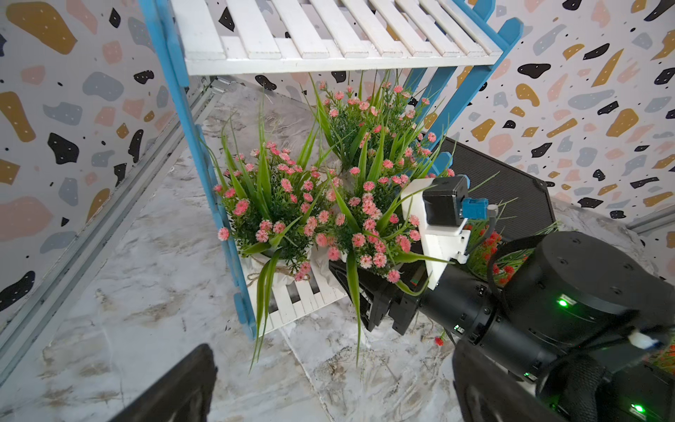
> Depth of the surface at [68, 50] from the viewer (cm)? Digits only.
27.9
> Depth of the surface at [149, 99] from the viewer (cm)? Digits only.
40.7
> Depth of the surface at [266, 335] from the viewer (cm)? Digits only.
30.5
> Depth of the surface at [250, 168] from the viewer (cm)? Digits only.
22.4
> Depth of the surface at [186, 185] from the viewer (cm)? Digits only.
37.7
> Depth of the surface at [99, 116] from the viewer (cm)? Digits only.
33.2
